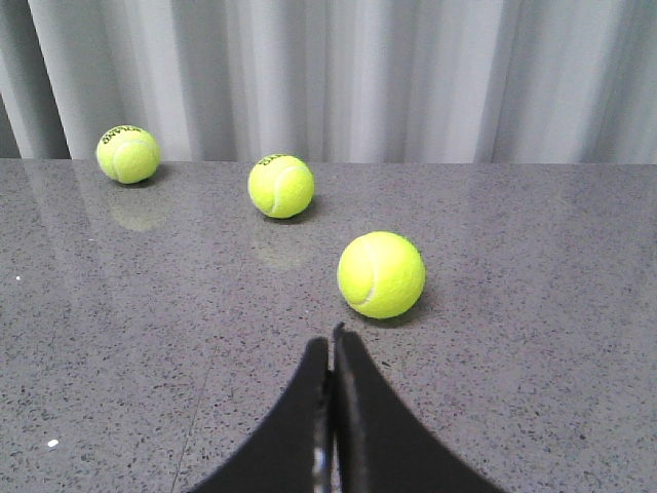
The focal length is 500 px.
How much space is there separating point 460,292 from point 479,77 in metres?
0.33

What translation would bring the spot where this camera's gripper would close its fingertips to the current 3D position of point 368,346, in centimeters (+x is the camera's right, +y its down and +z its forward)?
(2.5, 4.9, 25.1)

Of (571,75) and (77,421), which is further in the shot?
(571,75)

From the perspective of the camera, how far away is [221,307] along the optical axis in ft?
1.34

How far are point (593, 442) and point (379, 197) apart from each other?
352 mm

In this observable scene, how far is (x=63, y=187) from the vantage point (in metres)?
0.62

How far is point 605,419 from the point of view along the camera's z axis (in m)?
0.31

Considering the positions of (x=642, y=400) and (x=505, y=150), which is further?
(x=505, y=150)

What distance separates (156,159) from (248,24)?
19.7cm

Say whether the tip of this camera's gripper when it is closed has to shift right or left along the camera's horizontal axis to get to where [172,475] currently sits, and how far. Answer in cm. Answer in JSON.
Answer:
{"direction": "left", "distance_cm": 8.9}

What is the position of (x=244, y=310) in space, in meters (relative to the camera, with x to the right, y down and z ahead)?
(-0.071, 0.060, 0.406)

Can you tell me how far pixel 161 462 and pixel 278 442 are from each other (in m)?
0.25

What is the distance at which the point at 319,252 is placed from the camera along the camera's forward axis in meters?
0.48

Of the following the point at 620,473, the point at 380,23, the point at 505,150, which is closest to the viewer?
the point at 620,473

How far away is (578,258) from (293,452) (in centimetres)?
46.7

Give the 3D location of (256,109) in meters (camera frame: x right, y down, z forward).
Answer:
(-0.100, -0.166, 0.663)

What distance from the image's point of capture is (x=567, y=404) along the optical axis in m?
0.32

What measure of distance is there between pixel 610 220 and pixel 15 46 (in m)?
0.72

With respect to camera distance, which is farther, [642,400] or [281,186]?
[281,186]

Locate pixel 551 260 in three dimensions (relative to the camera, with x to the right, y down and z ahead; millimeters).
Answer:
(205, 23, 472)

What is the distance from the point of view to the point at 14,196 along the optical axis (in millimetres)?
595

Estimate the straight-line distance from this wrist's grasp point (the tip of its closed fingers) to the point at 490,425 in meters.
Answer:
0.23

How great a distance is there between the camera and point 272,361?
1.167 ft

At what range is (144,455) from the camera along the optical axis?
0.29 m

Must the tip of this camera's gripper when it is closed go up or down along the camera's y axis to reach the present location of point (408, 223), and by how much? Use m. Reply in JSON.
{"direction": "up", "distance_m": 0.045}

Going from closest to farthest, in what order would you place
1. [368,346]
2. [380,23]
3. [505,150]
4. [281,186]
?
1. [368,346]
2. [281,186]
3. [380,23]
4. [505,150]

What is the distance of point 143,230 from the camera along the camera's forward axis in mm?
522
